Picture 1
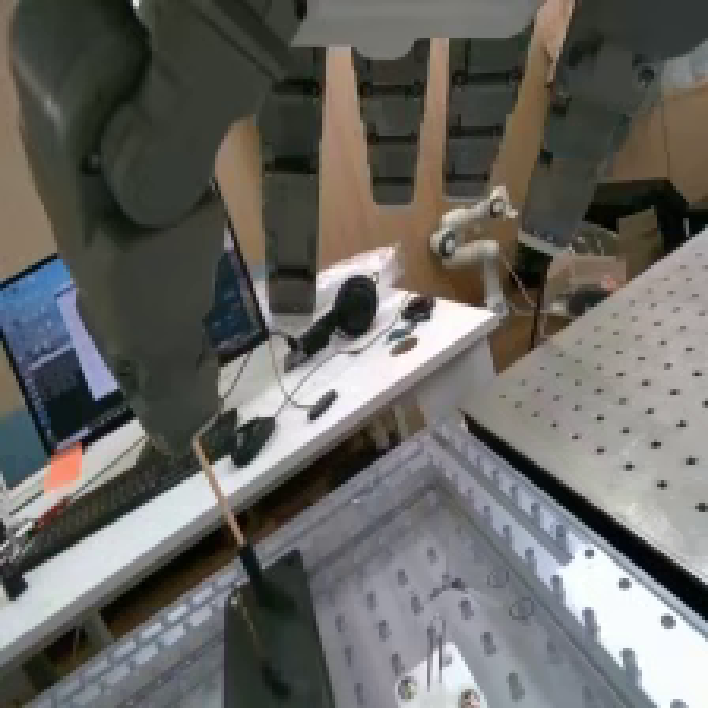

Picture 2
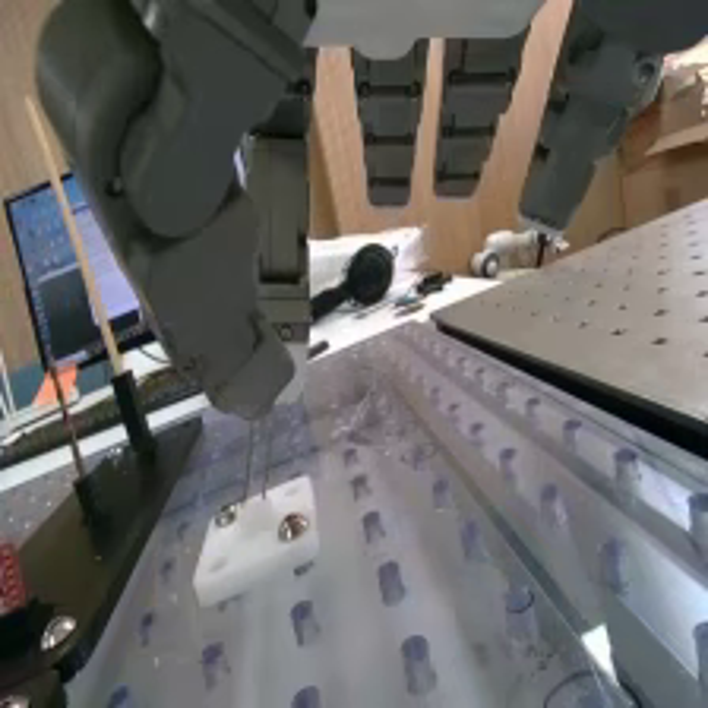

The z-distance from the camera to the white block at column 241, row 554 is 13.7cm.
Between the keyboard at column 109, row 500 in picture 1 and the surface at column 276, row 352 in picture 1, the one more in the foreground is the keyboard at column 109, row 500 in picture 1.
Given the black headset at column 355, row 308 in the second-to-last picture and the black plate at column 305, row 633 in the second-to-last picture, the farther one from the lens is the black headset.
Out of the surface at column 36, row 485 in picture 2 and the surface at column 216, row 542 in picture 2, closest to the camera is the surface at column 216, row 542 in picture 2.
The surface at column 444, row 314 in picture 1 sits 91.2cm from the camera.
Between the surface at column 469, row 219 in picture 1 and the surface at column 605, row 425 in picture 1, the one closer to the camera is the surface at column 605, row 425 in picture 1.
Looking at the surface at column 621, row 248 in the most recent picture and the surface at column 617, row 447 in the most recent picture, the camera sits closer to the surface at column 617, row 447 in the most recent picture.
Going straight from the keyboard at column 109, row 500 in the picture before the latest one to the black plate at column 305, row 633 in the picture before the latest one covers 73.2cm.
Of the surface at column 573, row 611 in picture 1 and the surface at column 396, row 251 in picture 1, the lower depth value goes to the surface at column 573, row 611 in picture 1.
